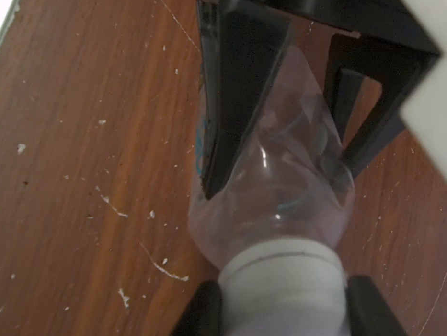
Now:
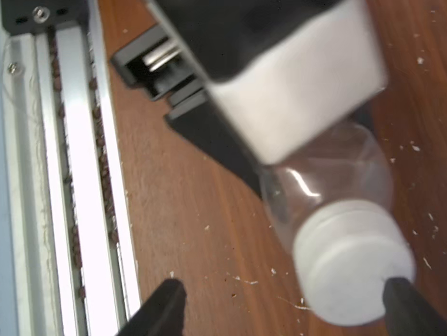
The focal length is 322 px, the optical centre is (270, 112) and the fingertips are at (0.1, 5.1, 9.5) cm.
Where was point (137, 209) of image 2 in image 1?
[20, 39]
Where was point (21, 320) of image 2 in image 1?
out of view
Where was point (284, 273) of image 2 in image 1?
[162, 223]
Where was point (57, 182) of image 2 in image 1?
out of view
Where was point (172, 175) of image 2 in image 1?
[94, 34]
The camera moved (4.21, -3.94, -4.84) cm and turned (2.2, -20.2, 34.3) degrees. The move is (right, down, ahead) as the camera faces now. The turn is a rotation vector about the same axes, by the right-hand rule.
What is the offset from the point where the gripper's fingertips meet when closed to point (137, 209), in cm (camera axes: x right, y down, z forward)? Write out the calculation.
Match in image 1: (20, 39)
Lens distortion: small, but non-square pixels can throw off triangulation
Depth by eye ≈ 26.6 cm
Right of the camera ≈ -11.1 cm
Down from the camera ≈ 7.5 cm
From the fingertips = (right, down, depth) − fingertips = (-11.1, 7.5, 26.6) − (0.1, 5.1, 9.5) = (-11.2, 2.4, 17.1) cm
Between the fingers? no
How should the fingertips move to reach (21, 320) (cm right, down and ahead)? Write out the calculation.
Match in image 1: out of view, so can't triangulate
Depth by eye ≈ 24.1 cm
Right of the camera ≈ -18.8 cm
Down from the camera ≈ 14.6 cm
From the fingertips = (right, down, depth) − fingertips = (-18.8, 14.6, 24.1) − (0.1, 5.1, 9.5) = (-18.9, 9.5, 14.6) cm
Between the fingers? no
